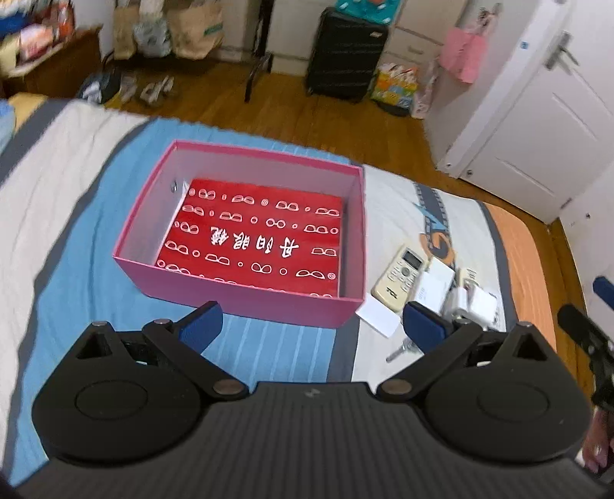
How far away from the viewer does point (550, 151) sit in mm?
1054

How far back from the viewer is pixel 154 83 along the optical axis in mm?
1180

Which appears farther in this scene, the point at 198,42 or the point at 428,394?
the point at 198,42

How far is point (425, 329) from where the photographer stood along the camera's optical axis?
112 millimetres

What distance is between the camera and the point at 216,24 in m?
1.150

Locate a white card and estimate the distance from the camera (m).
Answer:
(378, 316), 0.392 m

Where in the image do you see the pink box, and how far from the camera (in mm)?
[245,293], 287 mm

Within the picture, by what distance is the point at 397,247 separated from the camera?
1.539 ft

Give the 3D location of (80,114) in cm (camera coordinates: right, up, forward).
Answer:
(-58.4, 31.0, 50.1)

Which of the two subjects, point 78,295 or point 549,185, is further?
point 549,185

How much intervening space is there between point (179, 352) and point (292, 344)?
0.984ft

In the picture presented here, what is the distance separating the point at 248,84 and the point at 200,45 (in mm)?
353

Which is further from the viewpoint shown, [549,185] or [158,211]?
[549,185]

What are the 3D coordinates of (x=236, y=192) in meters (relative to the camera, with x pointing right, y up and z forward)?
(-0.114, 0.068, 0.430)

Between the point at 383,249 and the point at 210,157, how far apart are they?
0.306 metres

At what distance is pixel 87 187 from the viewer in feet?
1.355

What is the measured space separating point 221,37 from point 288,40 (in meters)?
0.379

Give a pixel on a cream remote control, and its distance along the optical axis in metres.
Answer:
(401, 272), 0.430 metres

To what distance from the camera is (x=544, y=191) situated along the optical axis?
1.269 meters

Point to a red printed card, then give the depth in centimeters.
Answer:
(257,238), 40.1 centimeters

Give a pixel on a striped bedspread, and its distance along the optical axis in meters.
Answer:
[76, 245], 0.354 meters

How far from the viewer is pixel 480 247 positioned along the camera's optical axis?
518 mm
